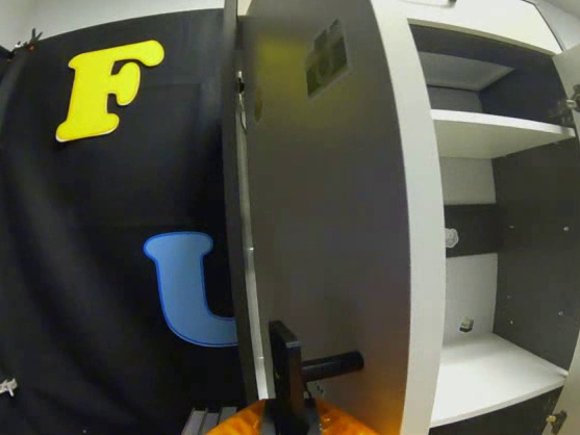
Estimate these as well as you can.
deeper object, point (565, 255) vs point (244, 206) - point (565, 255)
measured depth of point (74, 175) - 69.4 centimetres
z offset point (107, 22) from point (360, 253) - 60.5 centimetres
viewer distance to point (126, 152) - 72.1 centimetres
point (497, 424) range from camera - 45.6 centimetres
